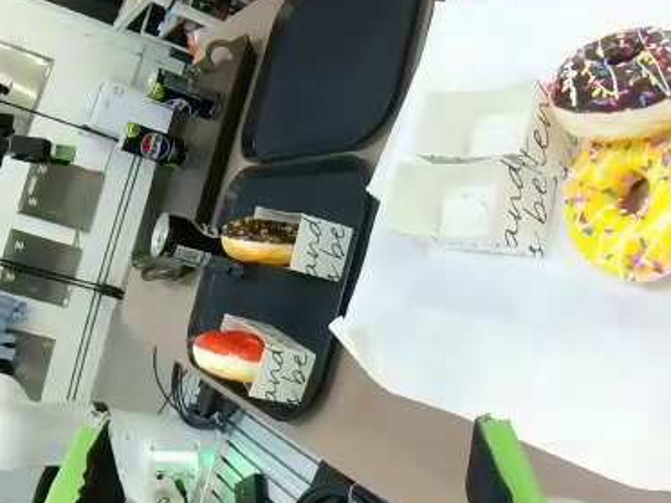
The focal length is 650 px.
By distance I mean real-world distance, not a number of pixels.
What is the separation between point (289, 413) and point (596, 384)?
1.089ft

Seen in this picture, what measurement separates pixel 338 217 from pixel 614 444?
14.82 inches

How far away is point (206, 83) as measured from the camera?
1.097 metres

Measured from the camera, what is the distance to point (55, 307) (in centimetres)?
419.5

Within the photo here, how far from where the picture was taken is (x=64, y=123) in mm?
4149

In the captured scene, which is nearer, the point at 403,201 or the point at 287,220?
the point at 403,201

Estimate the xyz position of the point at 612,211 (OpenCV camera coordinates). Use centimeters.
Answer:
(15.1, -2.1, 33.3)

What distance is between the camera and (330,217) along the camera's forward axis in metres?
0.648

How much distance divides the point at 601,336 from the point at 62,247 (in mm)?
4349

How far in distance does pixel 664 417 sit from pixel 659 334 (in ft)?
0.145

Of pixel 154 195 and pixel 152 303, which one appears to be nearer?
pixel 152 303

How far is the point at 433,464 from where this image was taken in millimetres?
442

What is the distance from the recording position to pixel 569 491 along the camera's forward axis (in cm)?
33.9

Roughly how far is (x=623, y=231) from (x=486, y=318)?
5.04 inches

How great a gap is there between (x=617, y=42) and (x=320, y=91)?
17.66 inches

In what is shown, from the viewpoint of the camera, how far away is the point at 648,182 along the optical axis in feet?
1.054

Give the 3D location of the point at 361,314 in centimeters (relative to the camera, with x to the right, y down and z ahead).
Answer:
(2.1, 4.9, 50.2)

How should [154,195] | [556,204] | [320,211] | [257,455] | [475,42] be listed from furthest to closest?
1. [154,195]
2. [257,455]
3. [320,211]
4. [475,42]
5. [556,204]

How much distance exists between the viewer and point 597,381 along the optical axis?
339 mm

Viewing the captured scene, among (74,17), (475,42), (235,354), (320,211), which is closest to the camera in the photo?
(475,42)

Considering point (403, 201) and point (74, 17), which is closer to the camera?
point (403, 201)

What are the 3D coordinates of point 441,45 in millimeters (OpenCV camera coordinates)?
(90, -170, 521)

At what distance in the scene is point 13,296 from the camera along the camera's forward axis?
4043mm
